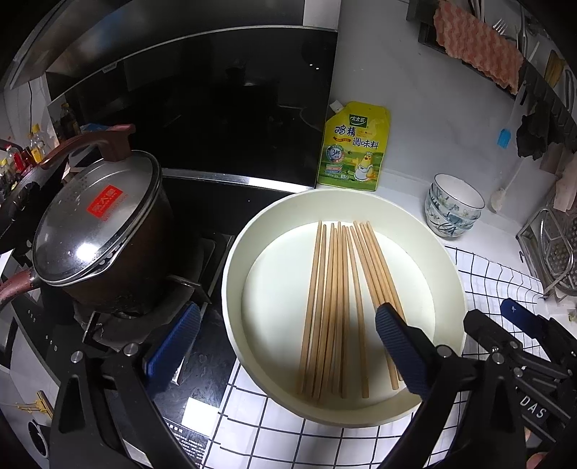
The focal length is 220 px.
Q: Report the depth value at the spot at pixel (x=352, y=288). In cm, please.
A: 26.9 cm.
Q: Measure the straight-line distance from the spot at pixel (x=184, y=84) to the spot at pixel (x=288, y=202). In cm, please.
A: 28.7 cm.
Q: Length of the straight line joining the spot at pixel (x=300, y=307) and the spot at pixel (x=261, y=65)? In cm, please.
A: 34.2 cm.
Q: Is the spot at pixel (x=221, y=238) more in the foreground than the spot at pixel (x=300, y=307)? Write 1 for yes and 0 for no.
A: 0
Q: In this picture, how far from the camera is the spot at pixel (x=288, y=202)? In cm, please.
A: 28.3 cm.
